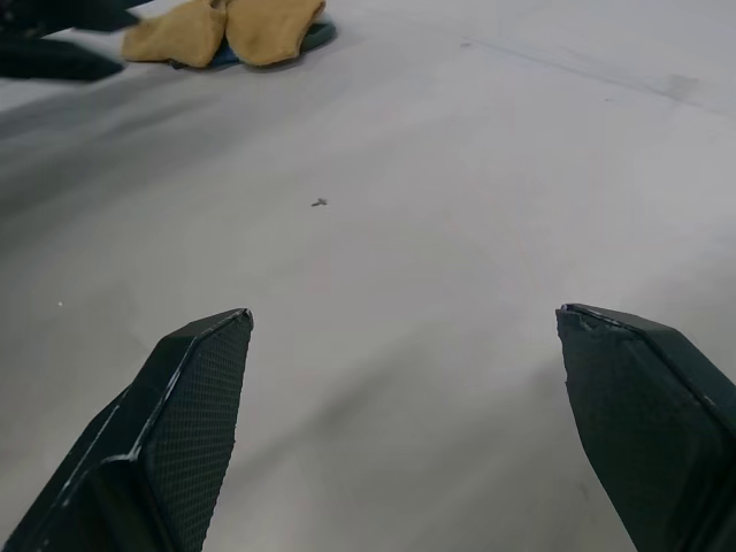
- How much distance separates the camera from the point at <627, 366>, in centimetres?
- Approximately 7.2 centimetres
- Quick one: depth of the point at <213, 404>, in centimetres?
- Approximately 7.7 centimetres
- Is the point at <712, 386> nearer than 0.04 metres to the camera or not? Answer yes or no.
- No
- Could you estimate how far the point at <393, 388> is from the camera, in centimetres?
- Approximately 15.1 centimetres
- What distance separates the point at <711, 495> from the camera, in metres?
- Approximately 0.057 metres
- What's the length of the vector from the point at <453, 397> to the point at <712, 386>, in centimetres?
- Approximately 8.6 centimetres
